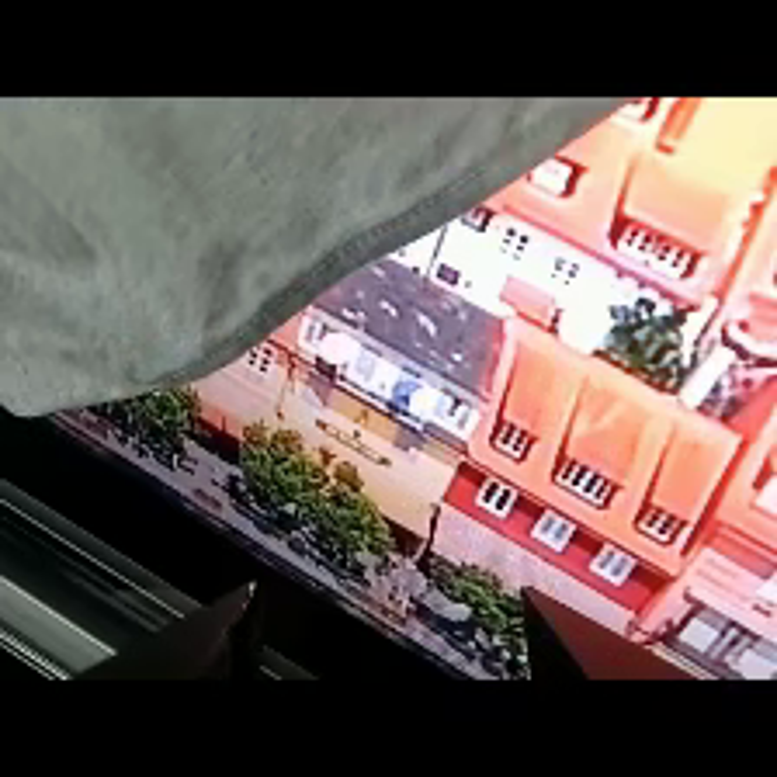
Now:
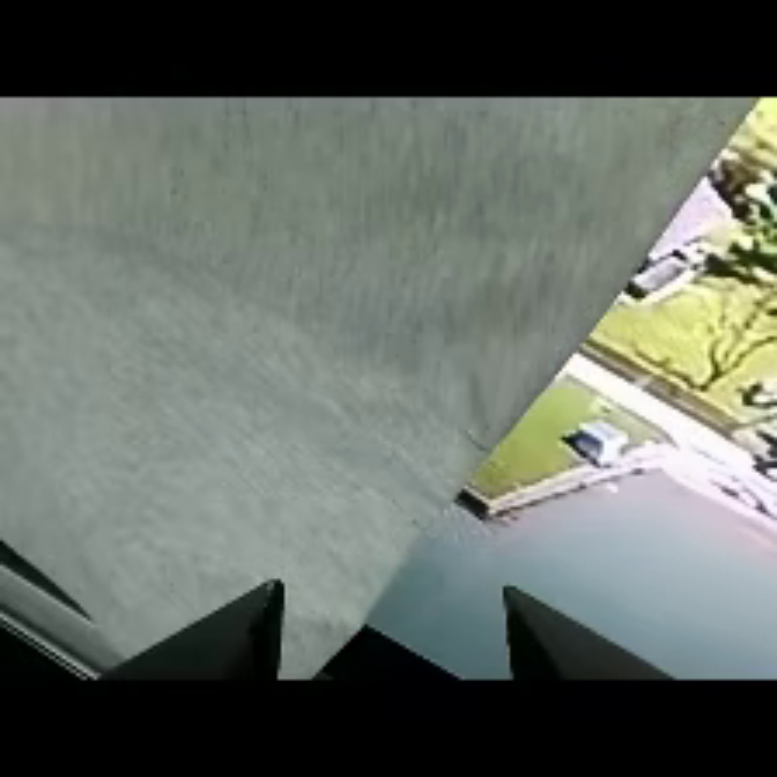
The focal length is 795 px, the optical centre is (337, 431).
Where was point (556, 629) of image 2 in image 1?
on the gripper
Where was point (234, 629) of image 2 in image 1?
on the gripper
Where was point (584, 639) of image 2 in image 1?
on the gripper
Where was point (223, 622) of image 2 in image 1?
on the gripper
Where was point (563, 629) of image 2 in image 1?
on the gripper
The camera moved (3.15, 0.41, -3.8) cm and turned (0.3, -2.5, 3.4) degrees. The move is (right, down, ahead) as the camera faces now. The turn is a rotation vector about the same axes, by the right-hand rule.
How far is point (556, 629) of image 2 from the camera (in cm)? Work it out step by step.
In image 1: it moves with the camera, so can't triangulate
Depth by eye ≈ 16.0 cm
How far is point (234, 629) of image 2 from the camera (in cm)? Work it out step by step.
In image 1: it moves with the camera, so can't triangulate
Depth by eye ≈ 15.8 cm
